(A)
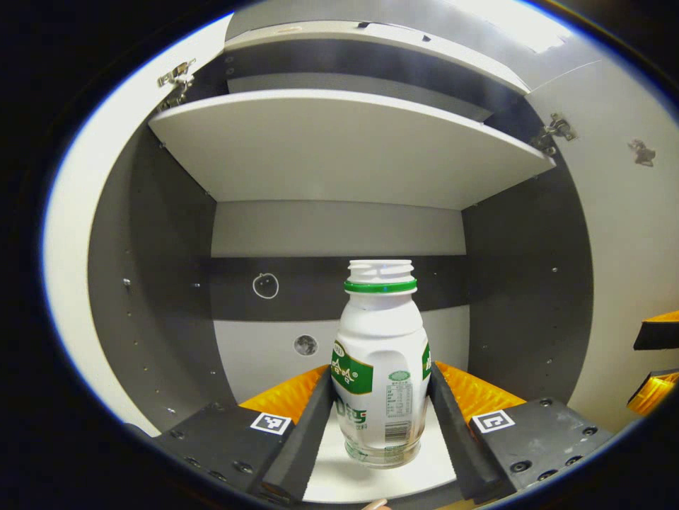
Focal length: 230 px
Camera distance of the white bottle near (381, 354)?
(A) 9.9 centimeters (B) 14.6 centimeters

A

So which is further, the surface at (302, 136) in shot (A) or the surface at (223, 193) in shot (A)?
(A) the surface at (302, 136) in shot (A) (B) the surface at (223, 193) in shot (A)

B

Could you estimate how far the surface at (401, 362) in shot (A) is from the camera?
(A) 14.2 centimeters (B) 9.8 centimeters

B

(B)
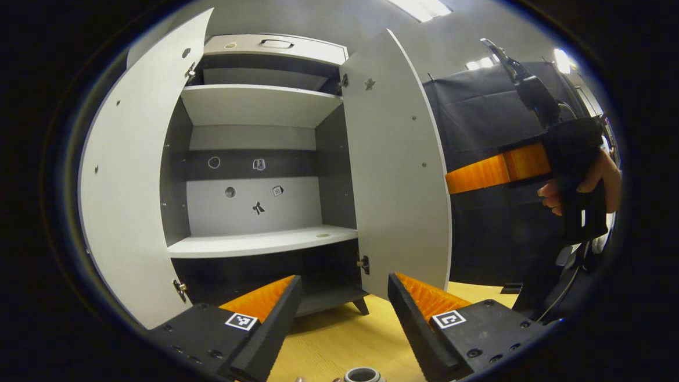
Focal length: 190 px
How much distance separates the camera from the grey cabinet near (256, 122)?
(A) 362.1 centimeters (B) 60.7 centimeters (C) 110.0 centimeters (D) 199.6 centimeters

B

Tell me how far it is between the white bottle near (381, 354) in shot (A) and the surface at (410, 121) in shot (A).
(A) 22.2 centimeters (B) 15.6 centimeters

A

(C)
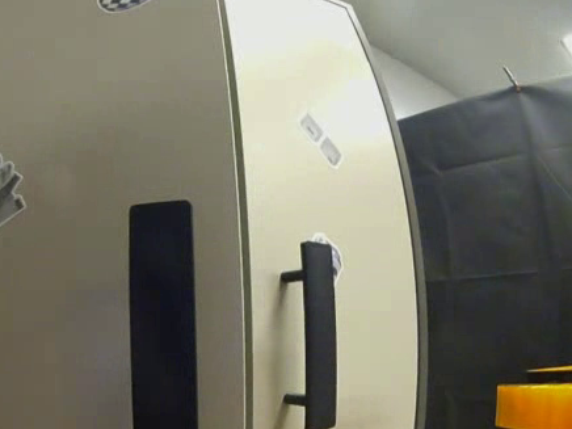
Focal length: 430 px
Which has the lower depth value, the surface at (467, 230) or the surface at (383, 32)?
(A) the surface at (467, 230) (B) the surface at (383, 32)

A

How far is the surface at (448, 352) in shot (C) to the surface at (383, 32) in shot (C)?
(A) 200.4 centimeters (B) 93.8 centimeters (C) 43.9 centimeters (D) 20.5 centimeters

A

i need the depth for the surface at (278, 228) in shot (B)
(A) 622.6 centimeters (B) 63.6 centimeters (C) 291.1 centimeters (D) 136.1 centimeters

B

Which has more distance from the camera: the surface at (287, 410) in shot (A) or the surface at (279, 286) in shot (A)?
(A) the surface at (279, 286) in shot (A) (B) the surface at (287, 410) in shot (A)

A

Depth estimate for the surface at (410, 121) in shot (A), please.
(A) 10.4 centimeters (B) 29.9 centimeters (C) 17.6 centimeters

C

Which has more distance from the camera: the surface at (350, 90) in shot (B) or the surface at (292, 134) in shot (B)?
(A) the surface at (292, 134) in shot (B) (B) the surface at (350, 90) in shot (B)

A

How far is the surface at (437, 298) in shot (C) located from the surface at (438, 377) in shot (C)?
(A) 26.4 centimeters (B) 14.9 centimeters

A

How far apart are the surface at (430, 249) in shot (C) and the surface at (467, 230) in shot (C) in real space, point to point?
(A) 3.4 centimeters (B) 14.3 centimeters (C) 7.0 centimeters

B

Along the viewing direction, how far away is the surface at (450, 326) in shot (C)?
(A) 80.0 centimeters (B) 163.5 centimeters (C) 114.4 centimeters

C

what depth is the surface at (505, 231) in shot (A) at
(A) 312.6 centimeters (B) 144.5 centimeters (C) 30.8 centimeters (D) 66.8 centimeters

C

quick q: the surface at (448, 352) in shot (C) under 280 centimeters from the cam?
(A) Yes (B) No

A

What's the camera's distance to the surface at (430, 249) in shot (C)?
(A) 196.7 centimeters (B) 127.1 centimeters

B

